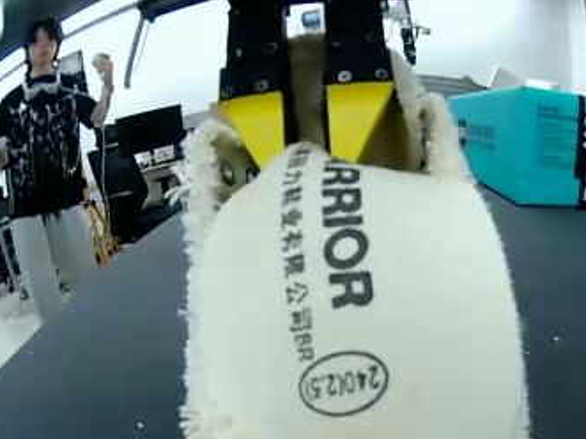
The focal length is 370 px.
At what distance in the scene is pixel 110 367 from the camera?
0.18 metres

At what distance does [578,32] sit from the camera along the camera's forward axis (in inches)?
103.91

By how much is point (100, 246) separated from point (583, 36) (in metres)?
4.73

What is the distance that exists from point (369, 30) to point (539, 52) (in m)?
3.90

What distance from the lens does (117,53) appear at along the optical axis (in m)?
3.16

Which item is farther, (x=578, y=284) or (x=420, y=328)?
(x=578, y=284)

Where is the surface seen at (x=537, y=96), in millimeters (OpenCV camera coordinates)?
(261, -155, 340)

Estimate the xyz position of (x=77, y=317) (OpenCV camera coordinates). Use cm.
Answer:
(-17.1, 6.4, 24.7)

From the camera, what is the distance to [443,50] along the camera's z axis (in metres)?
2.95

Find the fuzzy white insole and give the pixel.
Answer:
(354, 358)

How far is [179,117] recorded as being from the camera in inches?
119.37

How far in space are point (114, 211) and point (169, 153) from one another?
91.2 centimetres

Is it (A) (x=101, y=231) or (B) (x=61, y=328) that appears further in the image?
(A) (x=101, y=231)

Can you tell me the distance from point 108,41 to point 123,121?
1198 millimetres

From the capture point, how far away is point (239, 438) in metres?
0.06

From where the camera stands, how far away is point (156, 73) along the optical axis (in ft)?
10.36

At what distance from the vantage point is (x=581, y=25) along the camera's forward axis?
256.9 centimetres
